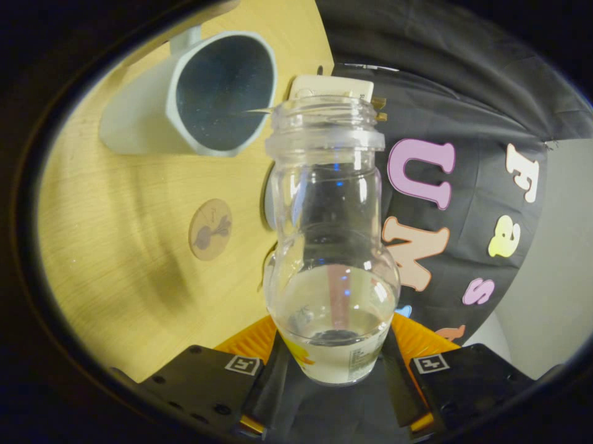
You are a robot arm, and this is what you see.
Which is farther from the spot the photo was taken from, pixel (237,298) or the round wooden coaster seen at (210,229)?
Pixel (237,298)
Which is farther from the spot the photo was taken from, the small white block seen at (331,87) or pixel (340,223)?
The small white block seen at (331,87)
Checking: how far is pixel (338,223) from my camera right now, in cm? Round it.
About 7 cm
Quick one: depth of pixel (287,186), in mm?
About 75 mm
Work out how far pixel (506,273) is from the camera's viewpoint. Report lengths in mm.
About 631 mm
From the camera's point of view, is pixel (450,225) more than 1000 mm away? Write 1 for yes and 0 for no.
0
